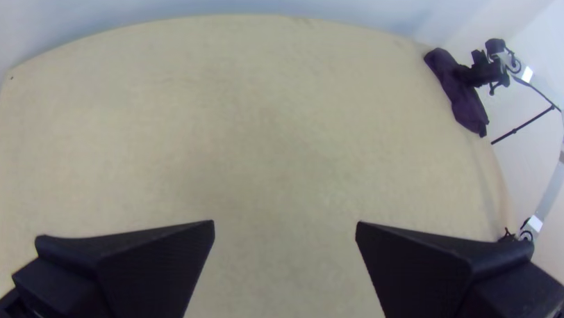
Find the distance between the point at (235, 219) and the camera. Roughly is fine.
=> 242 mm
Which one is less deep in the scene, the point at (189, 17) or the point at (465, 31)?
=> the point at (189, 17)
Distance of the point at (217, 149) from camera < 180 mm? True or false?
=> false
